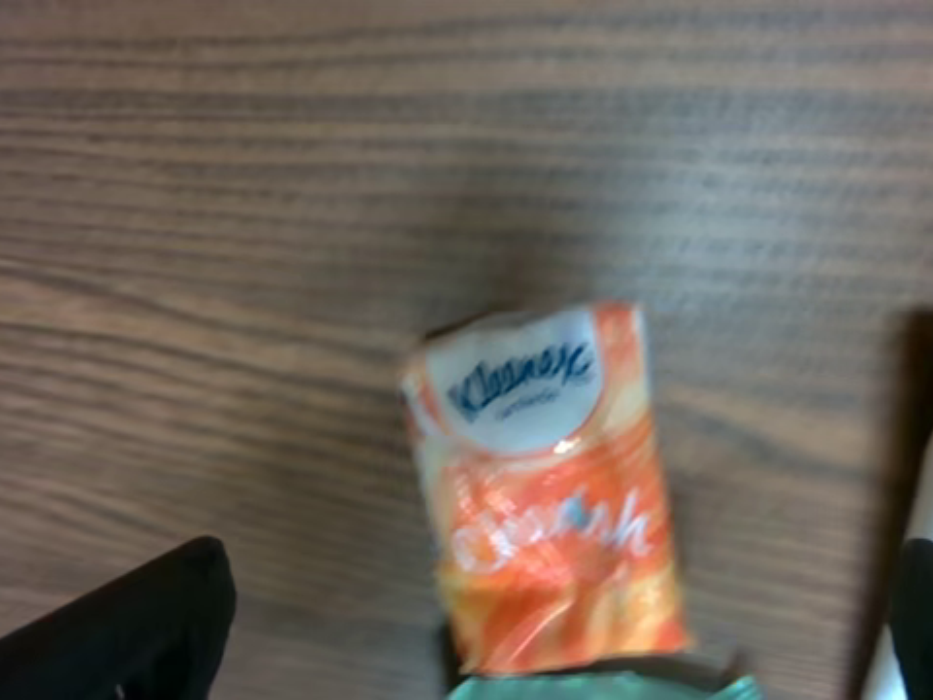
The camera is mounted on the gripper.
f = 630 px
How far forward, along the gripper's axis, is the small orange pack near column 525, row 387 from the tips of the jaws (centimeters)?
approximately 3.7 centimetres
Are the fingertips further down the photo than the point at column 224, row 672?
no
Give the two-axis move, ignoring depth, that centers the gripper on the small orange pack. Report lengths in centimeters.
left: 0.4 centimetres, then up: 1.2 centimetres
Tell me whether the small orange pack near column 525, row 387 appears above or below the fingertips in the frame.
above
